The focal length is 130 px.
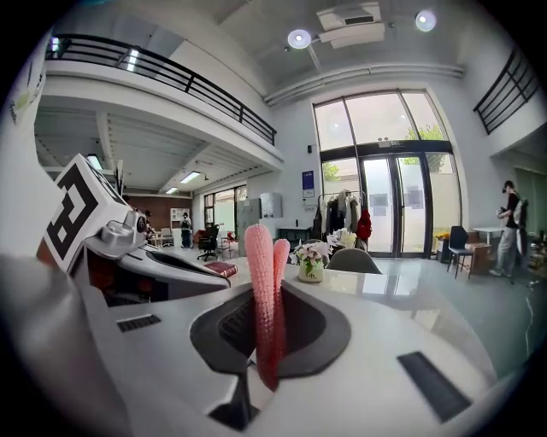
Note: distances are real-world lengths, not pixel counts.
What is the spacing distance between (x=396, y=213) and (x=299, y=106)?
400.1 centimetres

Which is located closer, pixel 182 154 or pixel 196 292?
pixel 196 292

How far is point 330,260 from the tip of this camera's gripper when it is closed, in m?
0.84

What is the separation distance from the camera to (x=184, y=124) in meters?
1.40

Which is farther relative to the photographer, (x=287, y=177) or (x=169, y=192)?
(x=169, y=192)

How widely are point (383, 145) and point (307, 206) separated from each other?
2464mm

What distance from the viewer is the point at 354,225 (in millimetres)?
2314

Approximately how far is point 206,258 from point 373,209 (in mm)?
4796

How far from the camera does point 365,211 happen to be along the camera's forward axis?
237.7 cm

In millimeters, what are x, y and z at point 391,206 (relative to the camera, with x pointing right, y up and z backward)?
(2622, 261, -2360)

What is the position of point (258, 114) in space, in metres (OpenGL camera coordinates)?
(-0.502, 2.925, -3.067)

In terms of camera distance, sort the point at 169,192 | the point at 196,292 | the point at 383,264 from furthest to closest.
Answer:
the point at 169,192, the point at 383,264, the point at 196,292

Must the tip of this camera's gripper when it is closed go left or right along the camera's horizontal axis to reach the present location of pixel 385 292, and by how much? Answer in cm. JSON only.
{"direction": "right", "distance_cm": 44.3}

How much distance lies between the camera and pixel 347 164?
2873 mm

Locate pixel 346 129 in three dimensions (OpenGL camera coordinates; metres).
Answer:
(1.857, 2.336, -2.756)

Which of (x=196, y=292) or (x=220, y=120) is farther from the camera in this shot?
(x=220, y=120)

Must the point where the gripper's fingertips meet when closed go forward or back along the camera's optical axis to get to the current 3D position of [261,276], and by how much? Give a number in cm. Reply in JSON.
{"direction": "back", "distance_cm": 2.2}

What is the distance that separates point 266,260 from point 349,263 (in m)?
0.89

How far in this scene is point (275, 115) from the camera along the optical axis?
3646 mm

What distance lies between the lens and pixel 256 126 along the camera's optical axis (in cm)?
310.0

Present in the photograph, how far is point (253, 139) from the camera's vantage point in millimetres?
2502

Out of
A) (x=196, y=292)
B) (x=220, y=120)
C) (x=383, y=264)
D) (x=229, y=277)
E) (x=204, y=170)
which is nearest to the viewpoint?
(x=196, y=292)

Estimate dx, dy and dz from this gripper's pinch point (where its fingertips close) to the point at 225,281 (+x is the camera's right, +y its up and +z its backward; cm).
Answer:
(-4.5, -1.3, -1.3)

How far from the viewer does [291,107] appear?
10.896ft

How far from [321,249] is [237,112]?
352.9 cm

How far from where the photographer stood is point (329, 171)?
312.0cm

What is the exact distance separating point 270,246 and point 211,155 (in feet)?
11.86
